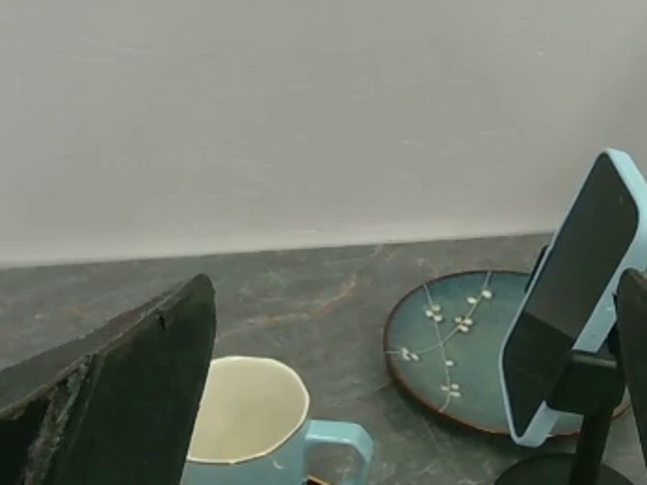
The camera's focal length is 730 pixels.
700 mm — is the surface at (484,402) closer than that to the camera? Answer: yes
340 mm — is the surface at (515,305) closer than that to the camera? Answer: no
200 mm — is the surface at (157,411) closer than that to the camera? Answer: yes
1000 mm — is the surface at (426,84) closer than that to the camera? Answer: yes
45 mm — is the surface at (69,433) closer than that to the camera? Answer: no
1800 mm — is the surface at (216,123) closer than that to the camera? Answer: yes
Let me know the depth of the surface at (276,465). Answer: It's roughly 389 mm from the lens.
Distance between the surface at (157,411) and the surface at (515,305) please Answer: About 566 mm apart.
